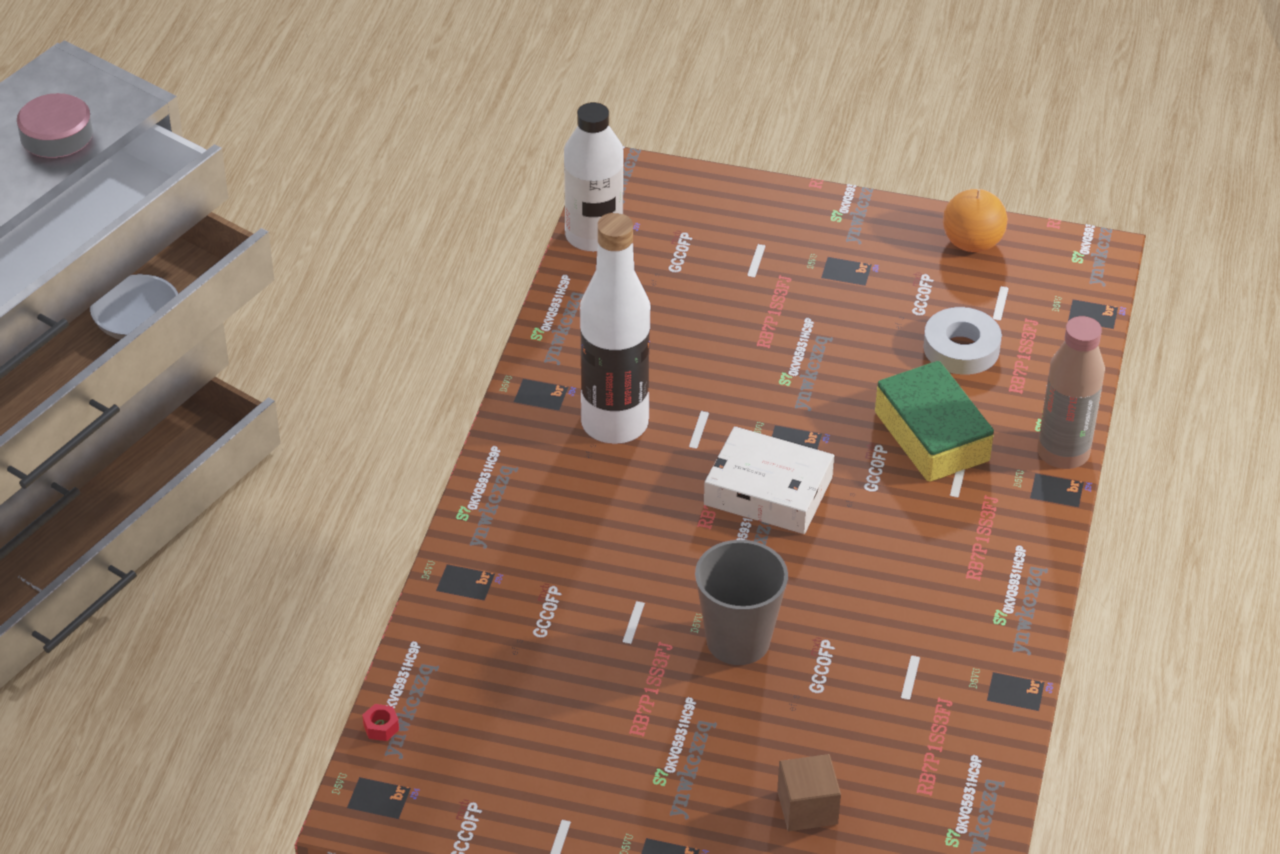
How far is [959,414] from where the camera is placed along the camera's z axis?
2421 mm

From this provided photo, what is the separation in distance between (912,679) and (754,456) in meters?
0.260

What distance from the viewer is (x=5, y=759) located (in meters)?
3.230

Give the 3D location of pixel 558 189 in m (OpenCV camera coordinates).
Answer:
(-0.118, -0.342, 3.966)

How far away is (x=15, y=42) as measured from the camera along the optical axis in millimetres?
4201

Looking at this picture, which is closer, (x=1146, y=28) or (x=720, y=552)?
(x=720, y=552)

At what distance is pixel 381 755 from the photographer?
2.199 m

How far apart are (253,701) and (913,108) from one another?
1.435m

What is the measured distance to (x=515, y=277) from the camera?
3832 millimetres

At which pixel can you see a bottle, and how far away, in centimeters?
[591,175], 256.3 centimeters

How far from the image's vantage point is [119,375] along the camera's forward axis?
3.169m

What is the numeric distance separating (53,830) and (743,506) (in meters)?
1.161

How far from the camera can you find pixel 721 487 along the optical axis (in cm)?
237.1

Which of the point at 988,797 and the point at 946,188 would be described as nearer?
the point at 988,797

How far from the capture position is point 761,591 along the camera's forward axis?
2275 mm

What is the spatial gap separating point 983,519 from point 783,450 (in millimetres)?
183

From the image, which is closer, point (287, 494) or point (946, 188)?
point (287, 494)

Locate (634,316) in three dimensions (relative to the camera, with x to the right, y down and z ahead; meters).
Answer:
(-0.005, -0.094, 2.351)
